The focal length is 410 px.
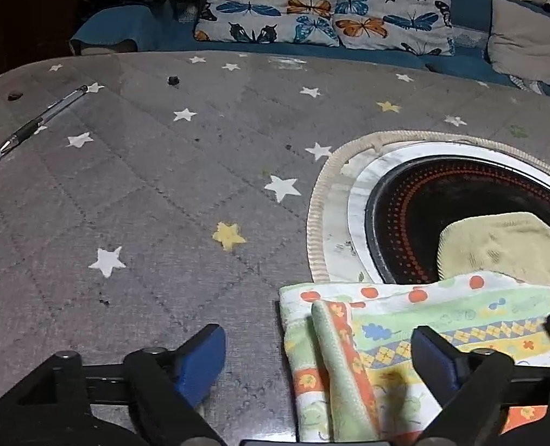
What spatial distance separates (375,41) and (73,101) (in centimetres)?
150.7

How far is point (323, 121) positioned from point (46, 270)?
0.27 metres

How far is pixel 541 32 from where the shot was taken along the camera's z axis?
159.4 cm

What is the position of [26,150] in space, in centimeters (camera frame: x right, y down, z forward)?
(-22.7, -6.6, 31.1)

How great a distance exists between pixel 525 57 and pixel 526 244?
195.5 cm

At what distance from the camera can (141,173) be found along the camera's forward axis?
29.0 centimetres

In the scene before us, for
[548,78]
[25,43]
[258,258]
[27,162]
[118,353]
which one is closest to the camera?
[118,353]

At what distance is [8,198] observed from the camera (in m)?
0.26

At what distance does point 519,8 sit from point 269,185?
6.926 ft

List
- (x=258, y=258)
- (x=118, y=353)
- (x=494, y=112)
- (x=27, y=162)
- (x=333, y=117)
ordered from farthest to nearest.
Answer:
1. (x=494, y=112)
2. (x=333, y=117)
3. (x=27, y=162)
4. (x=258, y=258)
5. (x=118, y=353)

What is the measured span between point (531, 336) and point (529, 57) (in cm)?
206.0

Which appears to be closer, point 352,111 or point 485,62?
point 352,111

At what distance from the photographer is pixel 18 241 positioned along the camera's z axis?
0.759 ft

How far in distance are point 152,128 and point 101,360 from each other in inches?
8.75

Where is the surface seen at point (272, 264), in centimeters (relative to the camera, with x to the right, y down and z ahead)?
(-0.1, 2.4, 23.1)

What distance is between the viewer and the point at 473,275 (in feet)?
0.65

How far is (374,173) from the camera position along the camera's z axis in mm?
309

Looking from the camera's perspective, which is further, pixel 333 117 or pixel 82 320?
pixel 333 117

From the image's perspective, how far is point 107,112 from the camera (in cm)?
36.1

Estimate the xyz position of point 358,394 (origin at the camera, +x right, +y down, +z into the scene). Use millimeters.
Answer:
(33, 70, 151)

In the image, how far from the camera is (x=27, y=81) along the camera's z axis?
433 millimetres

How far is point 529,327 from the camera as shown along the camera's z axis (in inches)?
7.05

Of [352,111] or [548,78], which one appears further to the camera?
[548,78]
